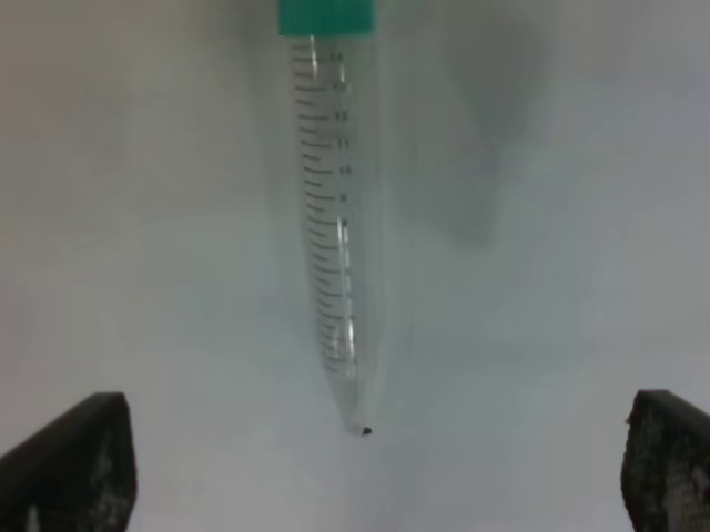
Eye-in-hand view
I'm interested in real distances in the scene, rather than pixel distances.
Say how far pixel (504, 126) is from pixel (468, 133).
Roughly 1 centimetre.
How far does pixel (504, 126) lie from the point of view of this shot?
About 17 centimetres.
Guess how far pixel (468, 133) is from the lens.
It's roughly 17 centimetres from the lens.
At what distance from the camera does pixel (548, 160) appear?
18 centimetres, roughly.
